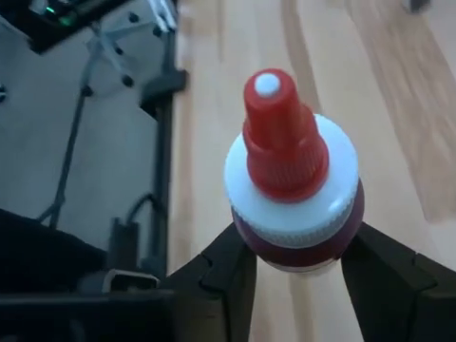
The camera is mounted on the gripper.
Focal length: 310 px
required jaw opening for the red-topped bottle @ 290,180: 3.1 centimetres
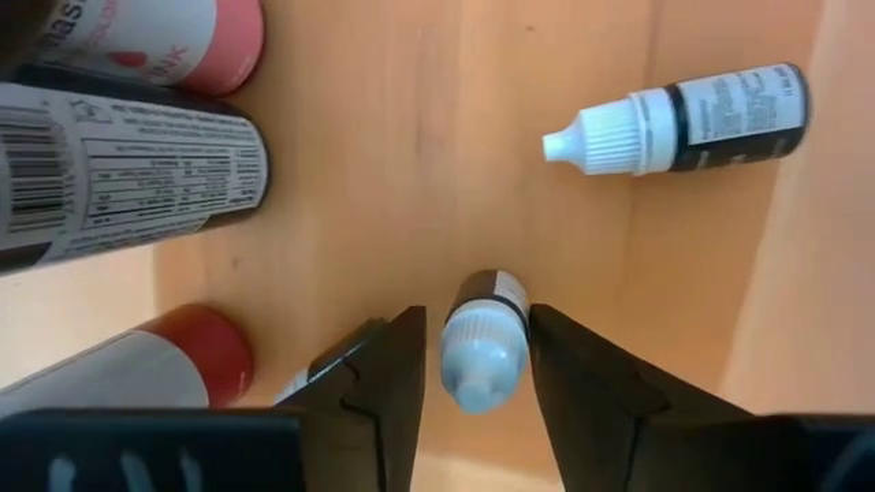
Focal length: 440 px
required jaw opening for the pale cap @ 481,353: 1.7 centimetres
